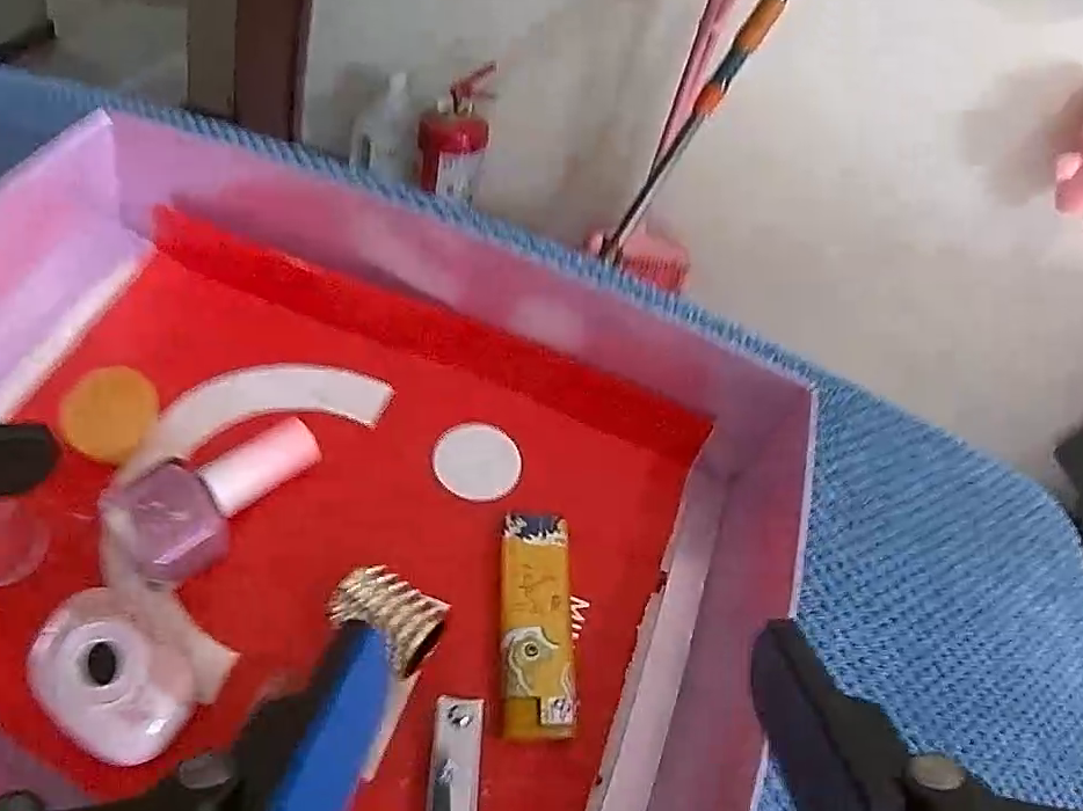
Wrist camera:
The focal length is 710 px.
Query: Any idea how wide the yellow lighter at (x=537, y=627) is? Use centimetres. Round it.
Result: That'd be about 2 centimetres.
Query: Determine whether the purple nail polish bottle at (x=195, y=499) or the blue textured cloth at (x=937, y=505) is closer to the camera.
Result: Going with the purple nail polish bottle.
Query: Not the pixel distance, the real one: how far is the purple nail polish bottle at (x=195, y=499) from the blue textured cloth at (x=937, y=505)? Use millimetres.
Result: That's roughly 323 millimetres.
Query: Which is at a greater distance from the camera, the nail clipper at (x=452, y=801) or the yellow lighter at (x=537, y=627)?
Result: My answer is the yellow lighter.
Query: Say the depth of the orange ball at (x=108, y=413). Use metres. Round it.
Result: Around 0.21 metres.
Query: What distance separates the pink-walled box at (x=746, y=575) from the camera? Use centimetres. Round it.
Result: Estimated at 22 centimetres.
